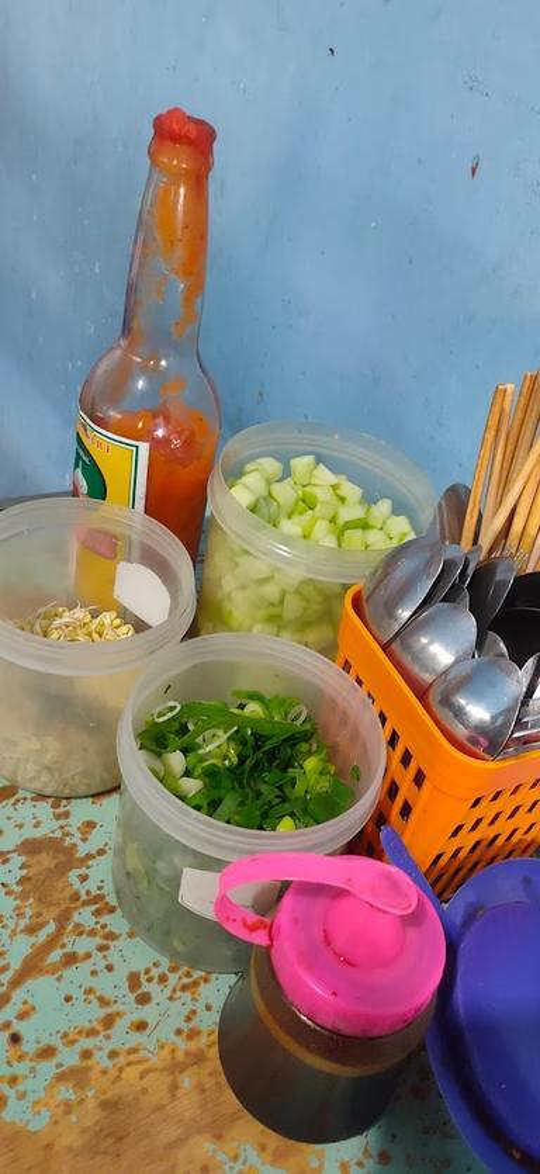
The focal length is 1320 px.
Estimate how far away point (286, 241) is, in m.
0.79
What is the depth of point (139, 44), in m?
0.88
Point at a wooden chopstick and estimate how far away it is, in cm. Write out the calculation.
Location: (481, 468)
Edge pixels: (464, 549), (501, 384)
Apparent size = √((501 - 464)² + (549 - 384)²) = 169 px
Real size ≈ 7.6 cm
Distance from the camera = focal length · real size / apparent size = 1320 · 7.6 / 169 = 59.4 cm
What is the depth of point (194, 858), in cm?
55.9
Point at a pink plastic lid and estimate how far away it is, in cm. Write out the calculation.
Location: (342, 939)
Edge pixels: (224, 869), (432, 996)
Apparent size = √((432 - 224)² + (996 - 869)²) = 244 px
Real size ≈ 9.1 cm
Distance from the camera = focal length · real size / apparent size = 1320 · 9.1 / 244 = 49.2 cm
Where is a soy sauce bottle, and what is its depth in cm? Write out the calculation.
Location: (328, 991)
Edge pixels: (303, 1140), (350, 856)
Apparent size = √((350 - 303)² + (1140 - 856)²) = 288 px
Real size ≈ 11.0 cm
Distance from the camera = focal length · real size / apparent size = 1320 · 11.0 / 288 = 50.4 cm
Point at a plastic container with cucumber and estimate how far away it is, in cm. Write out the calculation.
Location: (303, 526)
Edge pixels: (201, 630), (384, 444)
Apparent size = √((384 - 201)² + (630 - 444)²) = 261 px
Real size ≈ 13.8 cm
Distance from the camera = focal length · real size / apparent size = 1320 · 13.8 / 261 = 69.8 cm
